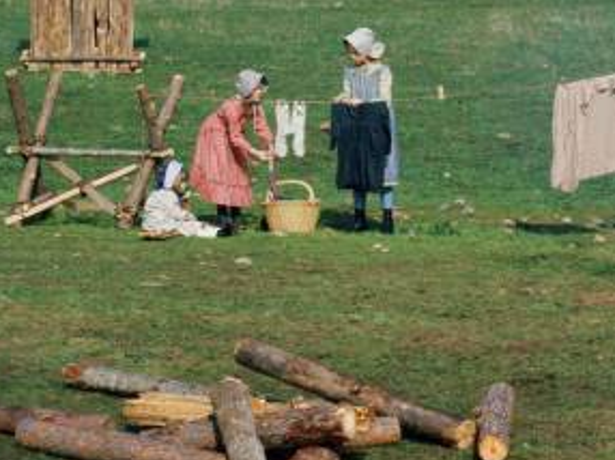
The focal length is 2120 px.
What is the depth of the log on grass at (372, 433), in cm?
1116.4
